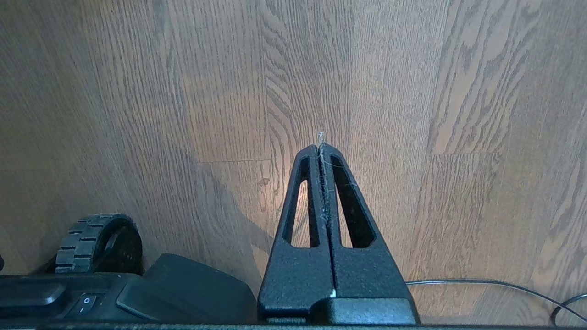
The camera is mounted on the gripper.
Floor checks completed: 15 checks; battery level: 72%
**Of the two, the spot at pixel (x=548, y=117) and the spot at pixel (x=406, y=252), which one is farther back? Reply in plain English.**
Probably the spot at pixel (x=406, y=252).

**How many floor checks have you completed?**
I have completed 15 floor checks.

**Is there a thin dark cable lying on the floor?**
Yes, a thin dark cable lies on the floor at the lower right.

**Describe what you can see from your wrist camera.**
My black gripper points out over a wood-grain floor that is mostly bare. At the lower left there is a black ridged wheel beside some dark plastic parts, and a thin dark cable curves across the lower right.

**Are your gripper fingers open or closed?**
Closed

